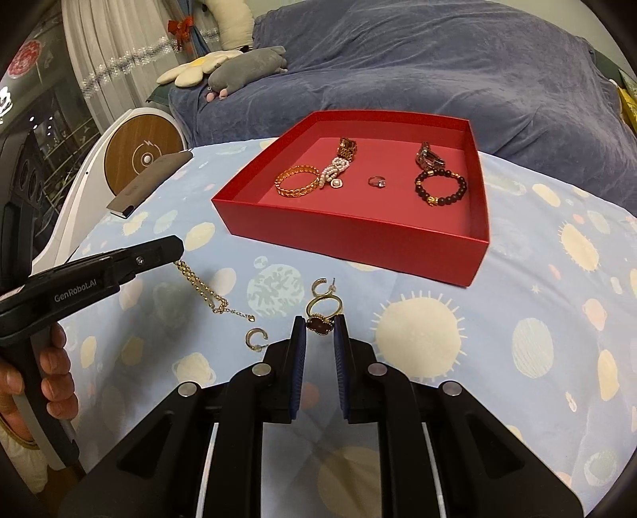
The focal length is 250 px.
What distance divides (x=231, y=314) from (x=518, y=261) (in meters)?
0.253

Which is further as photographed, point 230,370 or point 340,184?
point 340,184

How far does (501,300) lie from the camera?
0.149 metres

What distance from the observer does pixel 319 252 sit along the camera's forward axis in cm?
21.1

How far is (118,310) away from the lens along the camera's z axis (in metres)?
0.218

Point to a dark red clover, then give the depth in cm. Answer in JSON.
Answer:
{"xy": [319, 322], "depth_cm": 12.8}

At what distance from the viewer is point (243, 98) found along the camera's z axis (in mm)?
832

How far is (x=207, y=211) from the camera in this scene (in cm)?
29.9

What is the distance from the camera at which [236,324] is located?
7.25 inches

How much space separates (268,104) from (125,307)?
859 millimetres

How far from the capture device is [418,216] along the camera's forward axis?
0.717ft

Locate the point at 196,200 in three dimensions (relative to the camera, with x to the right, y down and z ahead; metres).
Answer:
(-0.183, -0.087, 0.326)

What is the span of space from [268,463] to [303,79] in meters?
1.075

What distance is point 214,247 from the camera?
0.249 metres

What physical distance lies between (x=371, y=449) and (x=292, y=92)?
0.965 m

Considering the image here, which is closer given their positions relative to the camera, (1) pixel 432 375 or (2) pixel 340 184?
(1) pixel 432 375

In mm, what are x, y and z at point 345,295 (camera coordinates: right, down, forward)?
(20, 28, 183)

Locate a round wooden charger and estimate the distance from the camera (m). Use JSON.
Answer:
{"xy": [141, 159], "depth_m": 0.837}

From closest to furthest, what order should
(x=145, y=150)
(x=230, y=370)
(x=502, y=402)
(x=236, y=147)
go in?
(x=502, y=402)
(x=230, y=370)
(x=236, y=147)
(x=145, y=150)

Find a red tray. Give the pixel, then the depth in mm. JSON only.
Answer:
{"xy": [358, 235], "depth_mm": 173}

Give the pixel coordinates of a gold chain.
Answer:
(203, 287)
